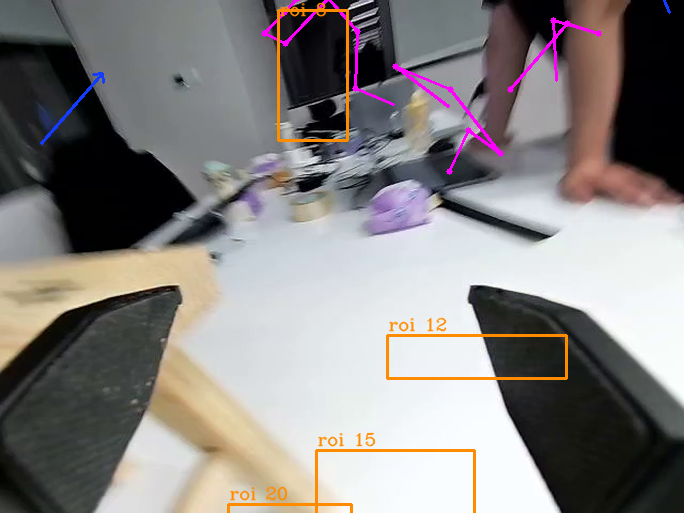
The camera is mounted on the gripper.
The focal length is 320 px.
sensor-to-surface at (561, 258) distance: 44.1 cm
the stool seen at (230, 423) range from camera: 16.2 cm
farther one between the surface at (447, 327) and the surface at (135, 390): the surface at (447, 327)
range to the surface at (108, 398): 6.6 cm
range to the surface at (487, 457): 24.7 cm
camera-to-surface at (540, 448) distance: 6.8 cm
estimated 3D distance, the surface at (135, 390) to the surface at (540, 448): 9.1 cm
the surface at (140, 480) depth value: 29.9 cm
